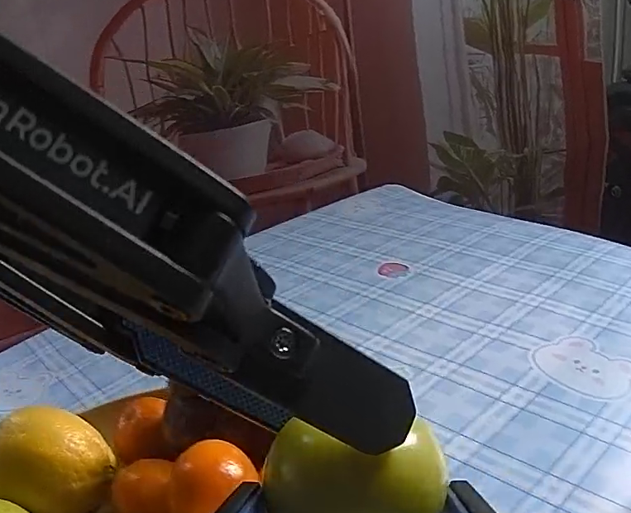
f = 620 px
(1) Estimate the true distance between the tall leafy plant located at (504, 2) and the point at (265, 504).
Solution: 102.9 centimeters
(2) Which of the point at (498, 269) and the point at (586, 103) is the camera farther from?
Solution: the point at (586, 103)
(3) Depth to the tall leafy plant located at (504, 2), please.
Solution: 96.4 centimeters
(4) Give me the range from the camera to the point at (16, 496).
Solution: 22.8 centimeters
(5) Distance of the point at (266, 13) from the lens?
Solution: 87.6 centimeters
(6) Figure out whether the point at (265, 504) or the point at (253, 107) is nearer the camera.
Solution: the point at (265, 504)
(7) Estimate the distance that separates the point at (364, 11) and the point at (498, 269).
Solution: 61.6 centimeters
